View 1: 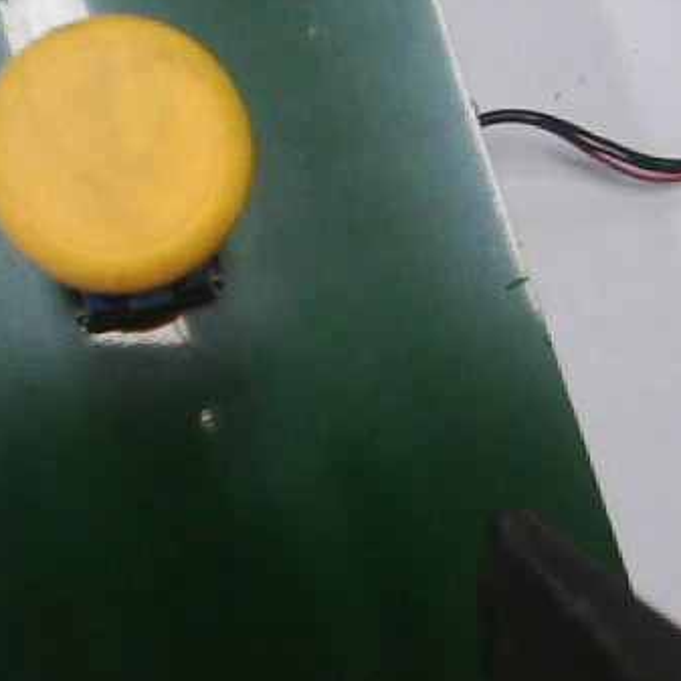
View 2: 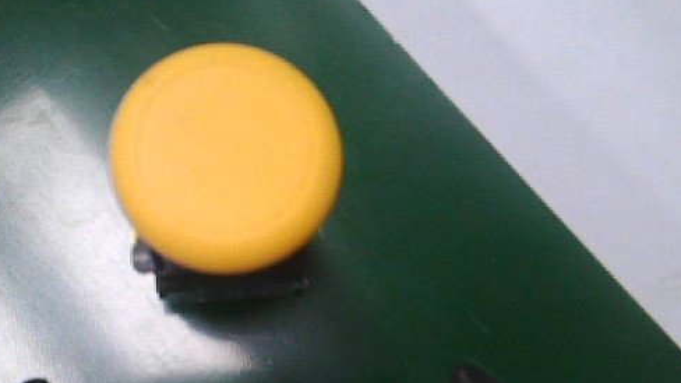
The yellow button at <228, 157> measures 3.7 centimeters across.
